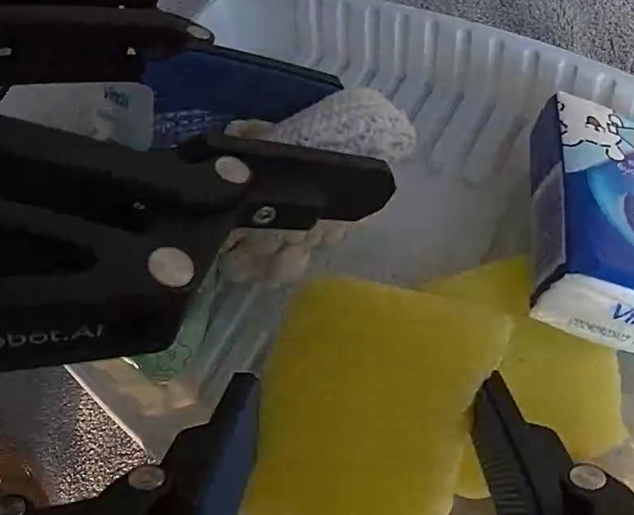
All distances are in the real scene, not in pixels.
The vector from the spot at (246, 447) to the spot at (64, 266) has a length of six centimetres.
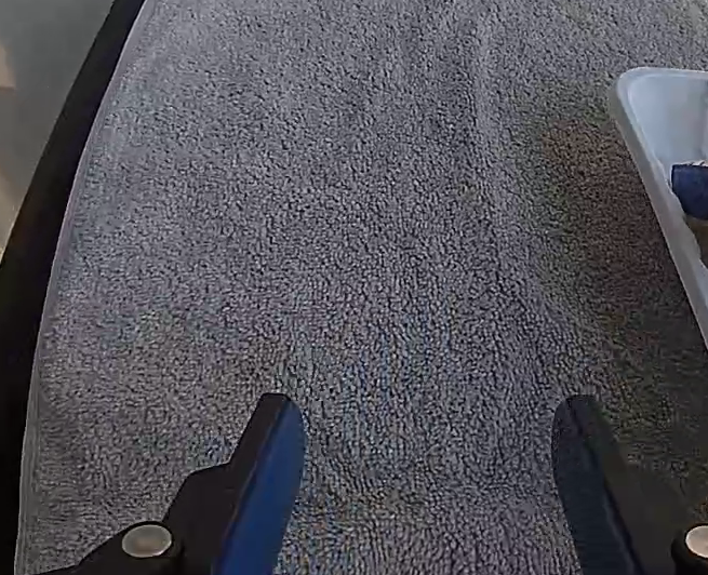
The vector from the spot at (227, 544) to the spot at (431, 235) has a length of seventeen centimetres.
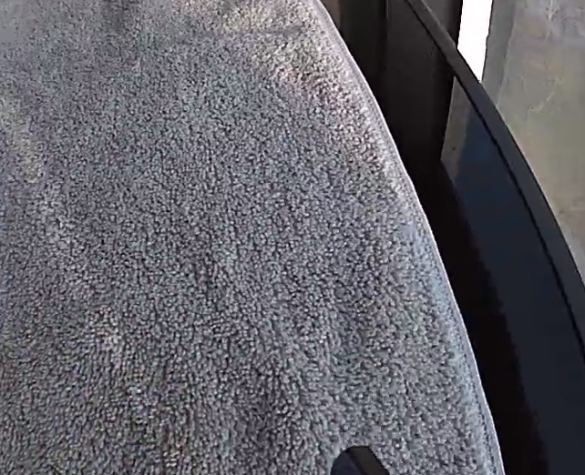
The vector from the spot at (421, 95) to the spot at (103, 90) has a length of sixteen centimetres.
